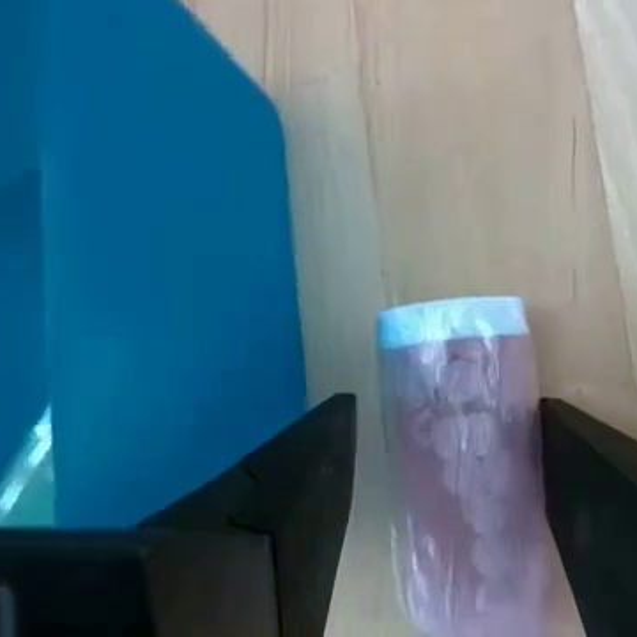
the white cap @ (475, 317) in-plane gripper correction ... right by 0.003 m, up by 0.024 m
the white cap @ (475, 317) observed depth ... 0.094 m
